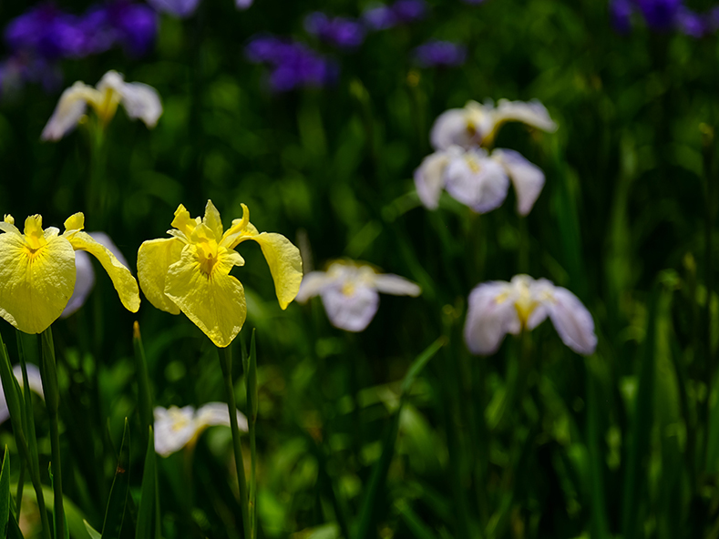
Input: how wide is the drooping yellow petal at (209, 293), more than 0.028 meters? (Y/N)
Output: Y
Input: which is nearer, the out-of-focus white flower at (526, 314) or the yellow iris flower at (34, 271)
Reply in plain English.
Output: Of the out-of-focus white flower at (526, 314) and the yellow iris flower at (34, 271), nearest the camera position is the yellow iris flower.
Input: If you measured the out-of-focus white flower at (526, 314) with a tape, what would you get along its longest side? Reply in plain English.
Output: The real-world length of the out-of-focus white flower at (526, 314) comes to approximately 0.114 meters.
